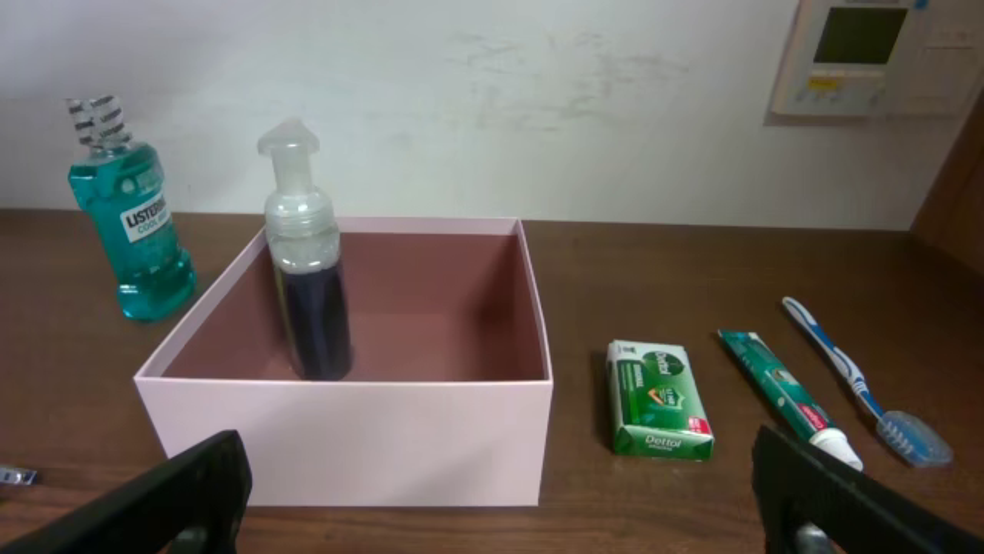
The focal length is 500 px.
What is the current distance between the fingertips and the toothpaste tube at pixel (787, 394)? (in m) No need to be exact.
Roughly 0.32 m
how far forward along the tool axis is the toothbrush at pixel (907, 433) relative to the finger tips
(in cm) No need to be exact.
Roughly 17 cm
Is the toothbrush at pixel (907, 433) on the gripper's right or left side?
Right
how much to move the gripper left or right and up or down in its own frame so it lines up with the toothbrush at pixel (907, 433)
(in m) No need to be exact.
Right: 0.27 m; down: 0.15 m
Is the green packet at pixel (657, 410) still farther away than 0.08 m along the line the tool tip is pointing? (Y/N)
Y
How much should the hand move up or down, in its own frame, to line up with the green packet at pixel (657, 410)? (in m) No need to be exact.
Down: 0.13 m
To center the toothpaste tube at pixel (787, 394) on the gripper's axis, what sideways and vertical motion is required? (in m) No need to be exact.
Right: 0.20 m; down: 0.14 m
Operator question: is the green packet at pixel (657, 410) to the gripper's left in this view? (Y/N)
N
